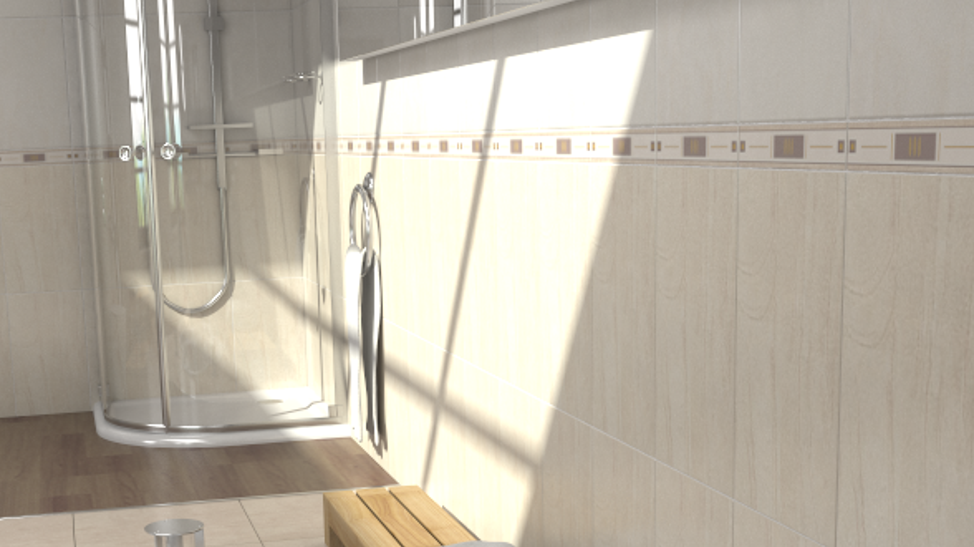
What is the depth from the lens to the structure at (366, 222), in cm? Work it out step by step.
Edges: (371, 172), (360, 273)
Physical size across the line of sight ≈ 32.3 cm
Apparent size = √((371 - 360)² + (273 - 172)²) = 102 px
Focal length ≈ 1470 px
Distance from the camera = focal length × physical size / apparent size = 1470 × 32.3 / 102 = 465.5 cm
